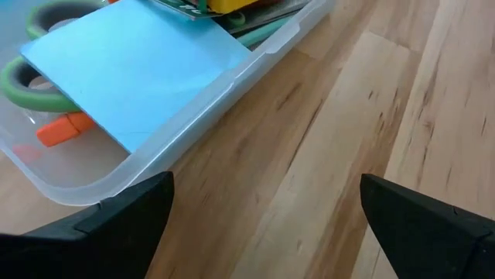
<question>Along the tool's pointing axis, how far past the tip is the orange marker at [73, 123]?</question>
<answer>0.015 metres</answer>
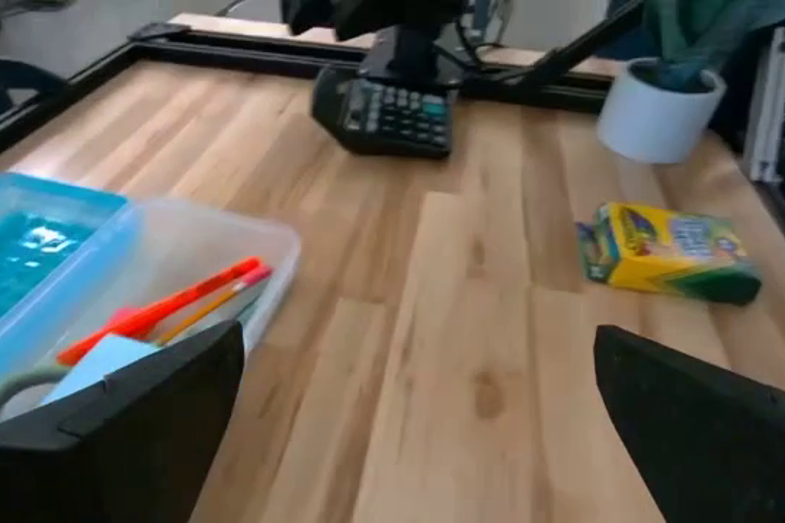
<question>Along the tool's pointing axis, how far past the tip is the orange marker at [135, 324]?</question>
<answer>0.162 metres</answer>
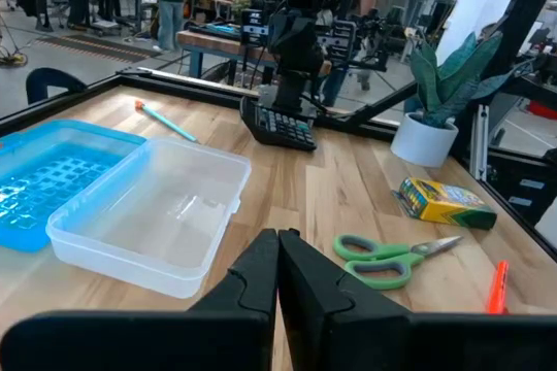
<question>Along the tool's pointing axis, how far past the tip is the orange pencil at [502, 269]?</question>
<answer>0.216 metres</answer>
